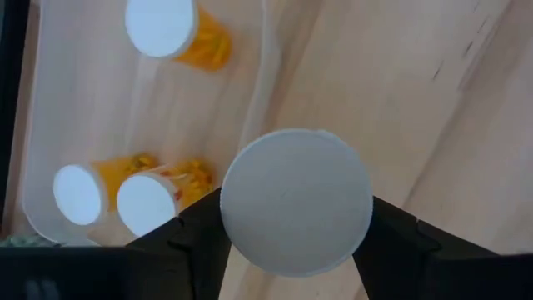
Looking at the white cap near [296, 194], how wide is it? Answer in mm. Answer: 45 millimetres
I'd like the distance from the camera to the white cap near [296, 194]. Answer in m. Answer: 0.08 metres
